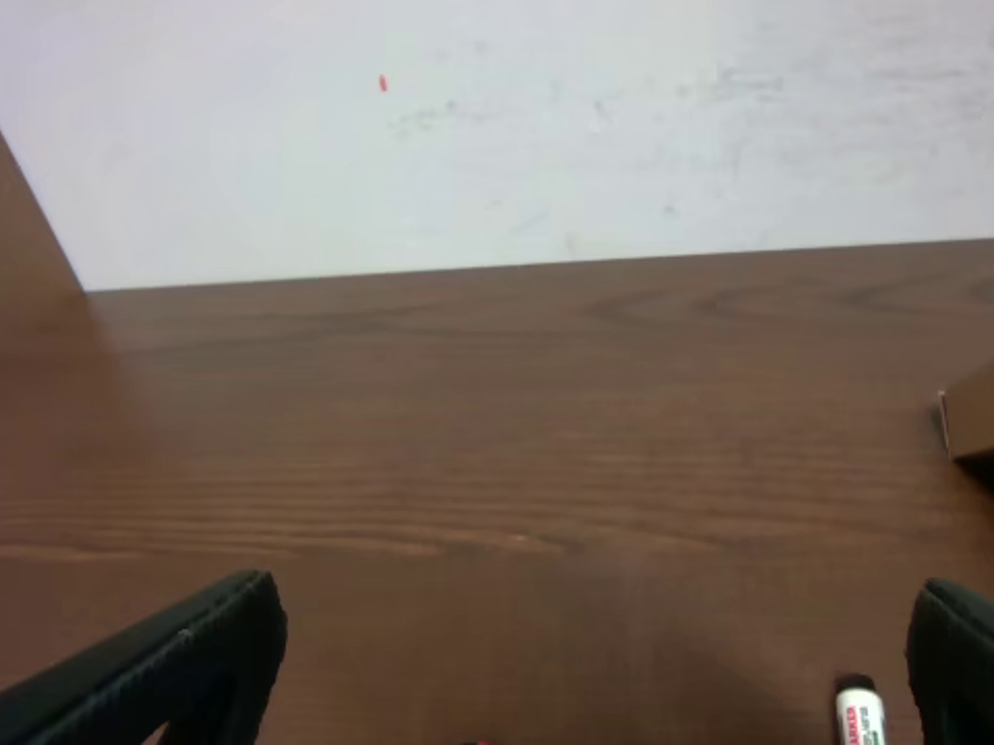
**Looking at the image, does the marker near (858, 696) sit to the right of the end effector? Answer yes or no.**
yes

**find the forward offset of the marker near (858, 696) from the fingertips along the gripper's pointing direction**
Around 3.7 inches forward.

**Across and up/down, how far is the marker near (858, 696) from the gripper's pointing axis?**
Go 3.8 inches right and 5.4 inches down.

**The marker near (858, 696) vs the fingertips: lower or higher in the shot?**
The marker near (858, 696) is lower in the shot.

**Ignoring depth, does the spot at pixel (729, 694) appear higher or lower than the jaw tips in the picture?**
The spot at pixel (729, 694) is lower in the picture.

